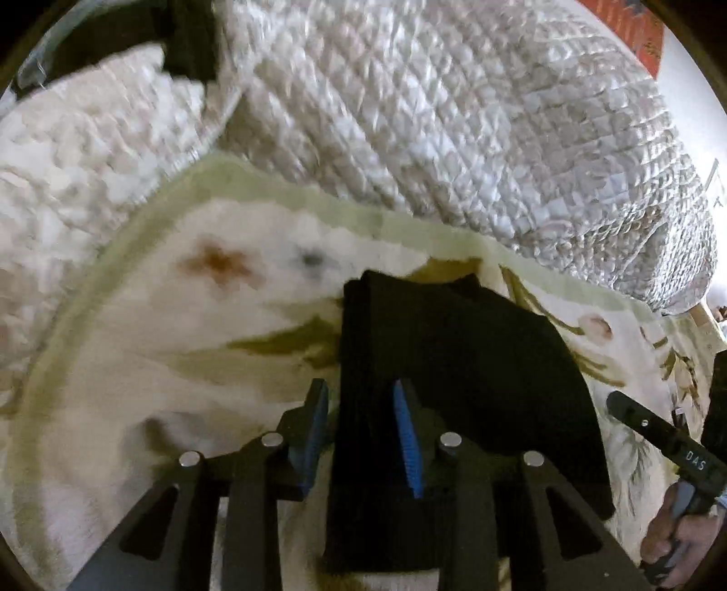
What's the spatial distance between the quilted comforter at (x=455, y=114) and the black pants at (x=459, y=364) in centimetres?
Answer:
Close to 31.7 cm.
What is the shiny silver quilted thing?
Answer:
Bedding
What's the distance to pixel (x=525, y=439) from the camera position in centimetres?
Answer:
13.9 cm.
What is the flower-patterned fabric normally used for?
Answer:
It is used to cover a bed and keep people warm.
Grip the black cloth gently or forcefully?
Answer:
Gently
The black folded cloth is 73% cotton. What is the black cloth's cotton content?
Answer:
73% cotton
